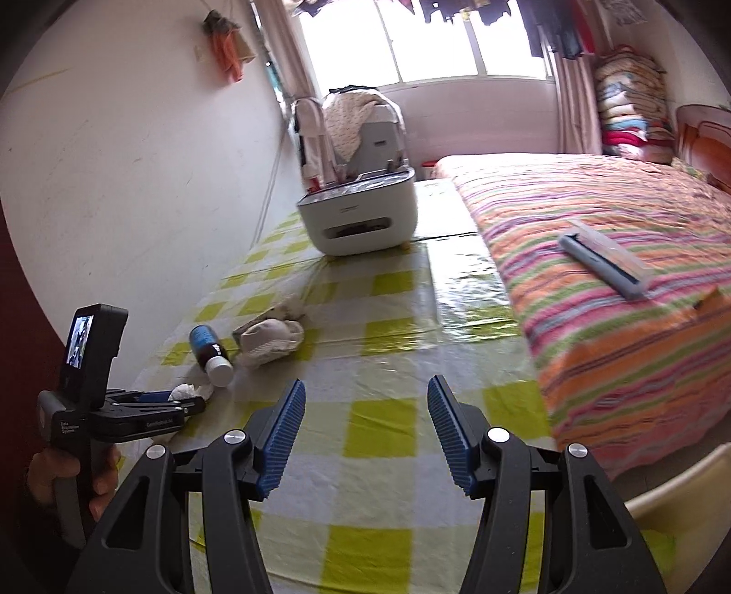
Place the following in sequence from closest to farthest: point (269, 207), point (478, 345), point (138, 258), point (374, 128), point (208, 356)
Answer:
point (478, 345)
point (208, 356)
point (138, 258)
point (269, 207)
point (374, 128)

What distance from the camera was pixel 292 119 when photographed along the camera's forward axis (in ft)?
4.54

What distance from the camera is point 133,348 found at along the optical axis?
52.1cm

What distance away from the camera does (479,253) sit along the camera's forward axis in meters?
0.40

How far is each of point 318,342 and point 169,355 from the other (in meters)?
0.28

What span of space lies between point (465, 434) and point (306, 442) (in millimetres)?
174

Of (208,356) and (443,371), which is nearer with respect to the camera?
(443,371)

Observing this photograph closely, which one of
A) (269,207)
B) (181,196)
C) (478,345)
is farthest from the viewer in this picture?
(269,207)

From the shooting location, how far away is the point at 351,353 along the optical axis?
291mm

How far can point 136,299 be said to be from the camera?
0.55 m

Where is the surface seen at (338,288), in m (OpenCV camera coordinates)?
(-0.039, -0.012, 0.414)

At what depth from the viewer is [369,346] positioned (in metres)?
0.29

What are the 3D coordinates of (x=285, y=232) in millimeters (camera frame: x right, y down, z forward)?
(-227, -185, 768)

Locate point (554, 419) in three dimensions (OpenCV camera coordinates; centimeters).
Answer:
(17.3, 10.9, 19.8)

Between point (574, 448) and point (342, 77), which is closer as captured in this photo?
point (574, 448)

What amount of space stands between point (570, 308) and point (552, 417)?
0.12 metres

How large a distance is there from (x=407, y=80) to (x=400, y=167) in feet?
7.62

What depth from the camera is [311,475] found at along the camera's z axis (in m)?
0.18

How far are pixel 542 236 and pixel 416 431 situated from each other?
369mm

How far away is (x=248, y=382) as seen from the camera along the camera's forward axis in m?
0.29

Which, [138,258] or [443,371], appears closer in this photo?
[443,371]

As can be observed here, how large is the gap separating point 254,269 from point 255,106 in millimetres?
1060

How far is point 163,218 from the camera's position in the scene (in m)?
0.65
